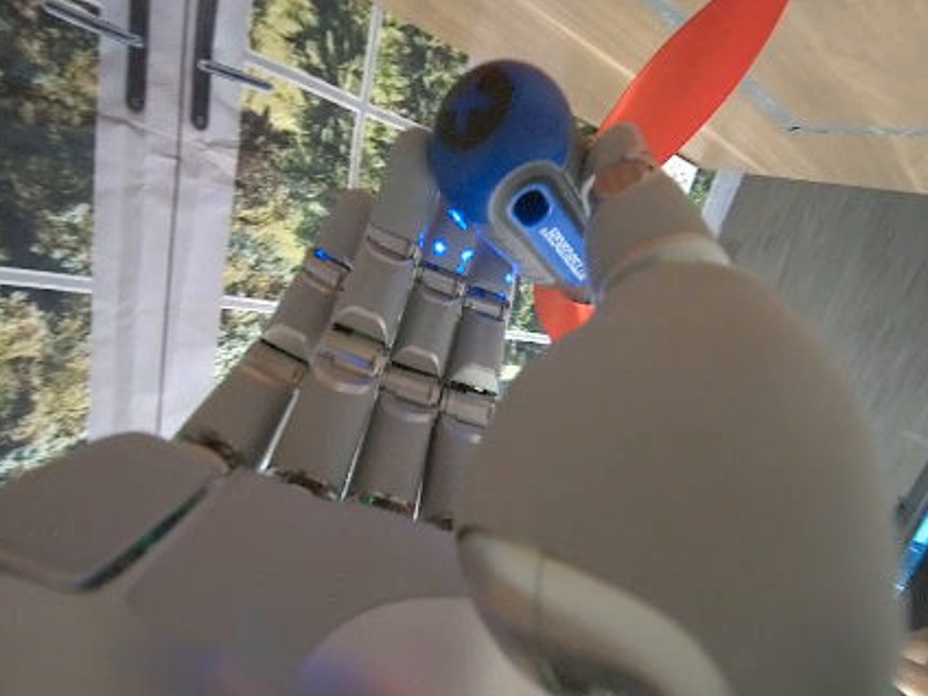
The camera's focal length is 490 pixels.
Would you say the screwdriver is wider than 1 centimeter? Yes
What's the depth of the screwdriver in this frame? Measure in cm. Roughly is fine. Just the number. 10
